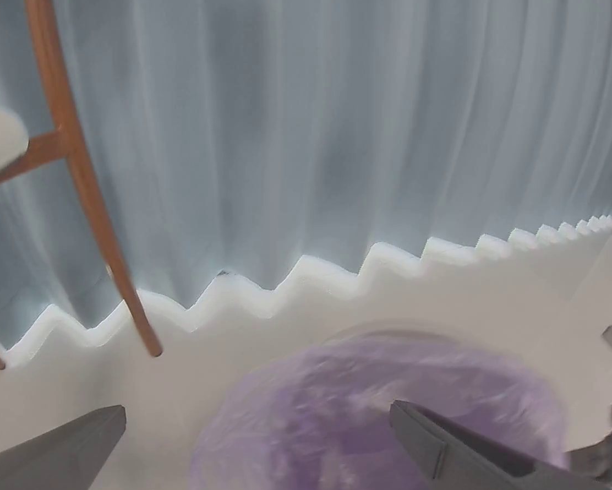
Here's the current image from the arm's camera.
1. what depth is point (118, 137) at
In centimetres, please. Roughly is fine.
40 centimetres
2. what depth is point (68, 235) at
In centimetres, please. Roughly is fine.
40 centimetres
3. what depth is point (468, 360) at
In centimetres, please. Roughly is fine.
26 centimetres
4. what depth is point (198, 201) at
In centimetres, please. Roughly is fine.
51 centimetres
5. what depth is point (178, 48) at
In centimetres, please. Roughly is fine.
35 centimetres
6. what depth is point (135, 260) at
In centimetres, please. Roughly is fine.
56 centimetres
